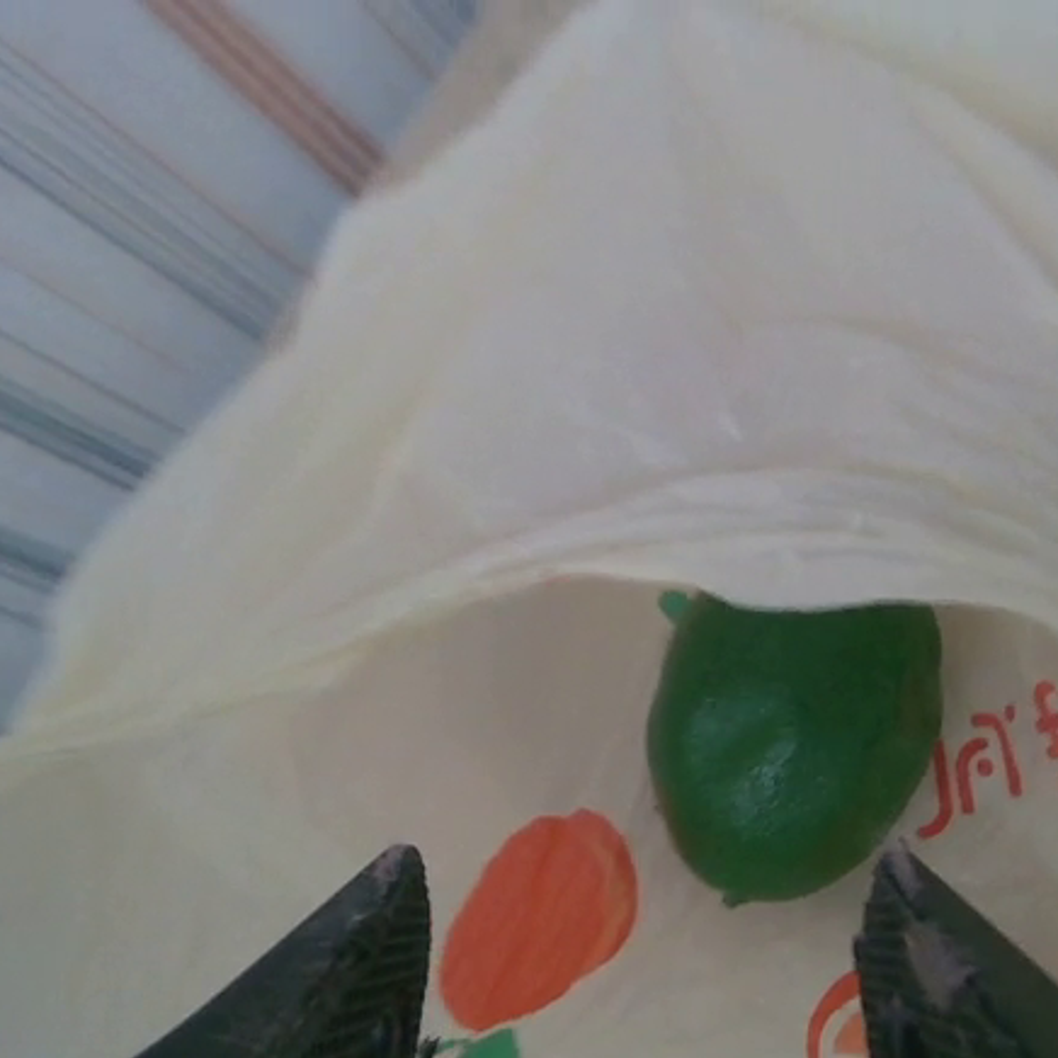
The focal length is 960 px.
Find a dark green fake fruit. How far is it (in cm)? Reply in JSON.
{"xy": [797, 717], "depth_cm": 21.1}
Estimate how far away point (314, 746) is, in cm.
36.7
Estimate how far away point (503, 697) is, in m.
0.325
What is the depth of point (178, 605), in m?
0.446
